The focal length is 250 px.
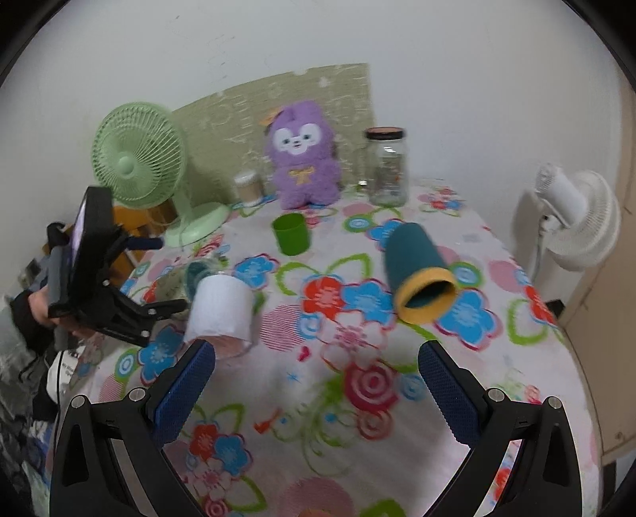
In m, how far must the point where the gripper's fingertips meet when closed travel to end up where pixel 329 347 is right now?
0.111

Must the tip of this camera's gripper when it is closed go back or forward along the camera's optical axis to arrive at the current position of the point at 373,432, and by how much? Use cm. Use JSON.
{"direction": "forward", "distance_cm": 3.3}

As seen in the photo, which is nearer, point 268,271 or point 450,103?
point 268,271

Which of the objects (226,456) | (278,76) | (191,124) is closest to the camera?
(226,456)

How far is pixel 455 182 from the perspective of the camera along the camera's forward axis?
51.9 cm

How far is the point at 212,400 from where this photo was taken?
0.204 meters

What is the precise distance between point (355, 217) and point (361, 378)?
28.7 cm

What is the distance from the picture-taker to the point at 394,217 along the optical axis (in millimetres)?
398

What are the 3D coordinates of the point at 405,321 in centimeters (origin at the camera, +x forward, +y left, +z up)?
(23.2, -9.0, -5.0)

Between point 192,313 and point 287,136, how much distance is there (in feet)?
1.204

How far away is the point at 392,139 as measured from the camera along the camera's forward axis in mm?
346

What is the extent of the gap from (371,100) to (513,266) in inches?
16.58

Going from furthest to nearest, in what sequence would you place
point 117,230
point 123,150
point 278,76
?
1. point 278,76
2. point 123,150
3. point 117,230

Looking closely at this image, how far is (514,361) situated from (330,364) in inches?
7.42

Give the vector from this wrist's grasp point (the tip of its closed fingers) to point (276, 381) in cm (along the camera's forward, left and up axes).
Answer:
(8.4, 3.9, -6.6)

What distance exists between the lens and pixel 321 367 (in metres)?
0.218

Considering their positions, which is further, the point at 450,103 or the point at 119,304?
the point at 450,103

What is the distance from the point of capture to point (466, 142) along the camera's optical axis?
0.447m

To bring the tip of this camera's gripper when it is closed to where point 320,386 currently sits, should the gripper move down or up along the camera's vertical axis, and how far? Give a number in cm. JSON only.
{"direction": "down", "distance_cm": 6.6}

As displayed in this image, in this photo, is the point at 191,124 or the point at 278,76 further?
the point at 191,124

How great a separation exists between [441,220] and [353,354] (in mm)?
283

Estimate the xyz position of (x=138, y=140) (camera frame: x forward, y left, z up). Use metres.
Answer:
(0.283, 0.298, 0.221)

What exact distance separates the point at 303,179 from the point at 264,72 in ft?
0.871

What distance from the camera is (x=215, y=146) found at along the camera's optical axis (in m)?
0.490

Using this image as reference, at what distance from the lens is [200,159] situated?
511 millimetres

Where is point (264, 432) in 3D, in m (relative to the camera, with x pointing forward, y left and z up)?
(0.175, 0.044, -0.138)

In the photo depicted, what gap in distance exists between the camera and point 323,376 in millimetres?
210
